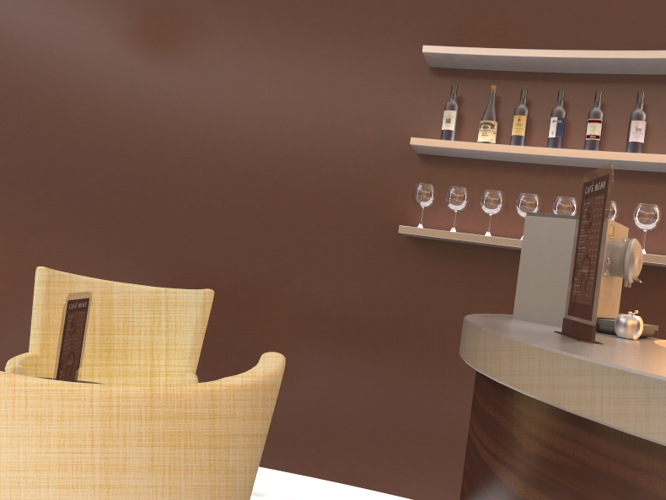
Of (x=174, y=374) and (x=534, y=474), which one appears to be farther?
(x=174, y=374)

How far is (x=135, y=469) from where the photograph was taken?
3.55ft

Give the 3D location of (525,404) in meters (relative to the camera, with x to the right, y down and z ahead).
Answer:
(0.39, 0.31, 1.56)

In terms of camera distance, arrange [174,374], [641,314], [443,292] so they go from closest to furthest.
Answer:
1. [174,374]
2. [641,314]
3. [443,292]

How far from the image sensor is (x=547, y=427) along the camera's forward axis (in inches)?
57.7

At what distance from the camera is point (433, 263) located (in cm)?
374

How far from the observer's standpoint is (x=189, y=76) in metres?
3.95

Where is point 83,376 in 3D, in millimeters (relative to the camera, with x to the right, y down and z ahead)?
(-1047, 530, 3106)

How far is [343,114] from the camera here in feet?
12.7

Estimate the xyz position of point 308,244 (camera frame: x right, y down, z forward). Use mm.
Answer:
(-130, -27, 3875)

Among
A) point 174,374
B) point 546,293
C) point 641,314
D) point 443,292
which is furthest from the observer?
point 443,292

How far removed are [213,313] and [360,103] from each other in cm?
134

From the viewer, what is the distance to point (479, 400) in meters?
1.89

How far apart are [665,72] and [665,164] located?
48 cm

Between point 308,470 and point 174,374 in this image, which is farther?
point 308,470

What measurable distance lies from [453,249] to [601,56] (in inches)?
43.5

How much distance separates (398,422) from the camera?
3750 mm

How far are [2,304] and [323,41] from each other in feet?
7.22

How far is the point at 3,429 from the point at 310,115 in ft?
10.0

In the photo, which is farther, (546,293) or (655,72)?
(655,72)

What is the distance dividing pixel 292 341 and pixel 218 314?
0.41m

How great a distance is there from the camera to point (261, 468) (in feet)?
13.0

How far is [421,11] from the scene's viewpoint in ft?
12.5
